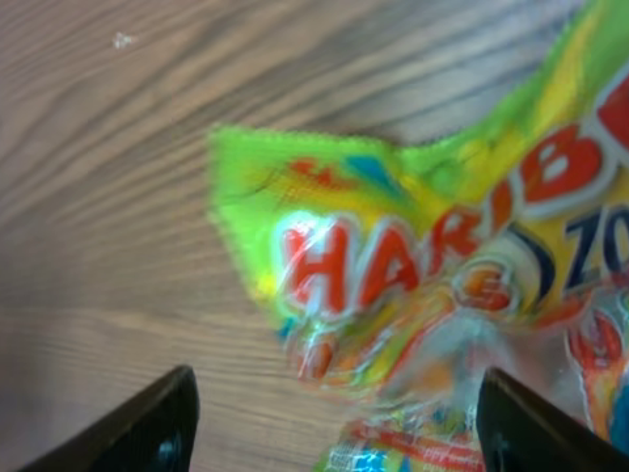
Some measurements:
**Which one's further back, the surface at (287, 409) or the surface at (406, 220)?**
the surface at (287, 409)

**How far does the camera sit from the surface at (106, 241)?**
0.229 metres

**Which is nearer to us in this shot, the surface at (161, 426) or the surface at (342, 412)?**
the surface at (161, 426)

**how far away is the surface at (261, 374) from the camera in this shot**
0.199 metres

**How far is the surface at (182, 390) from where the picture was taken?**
0.088 metres

